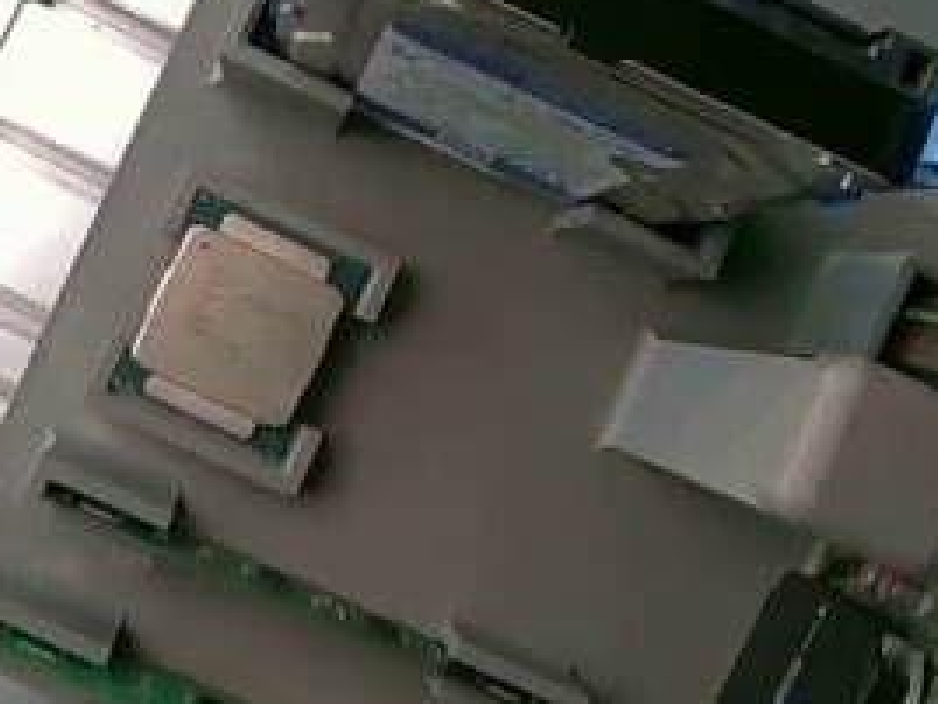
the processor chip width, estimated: 0.04 m
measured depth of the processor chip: 0.34 m
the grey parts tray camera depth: 0.35 m
